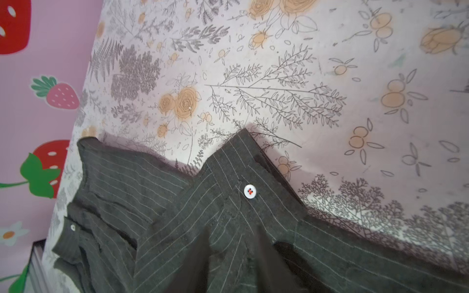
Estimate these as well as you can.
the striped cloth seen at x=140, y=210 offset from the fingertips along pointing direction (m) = 0.12
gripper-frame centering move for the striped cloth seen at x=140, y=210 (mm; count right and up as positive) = (-133, -106)
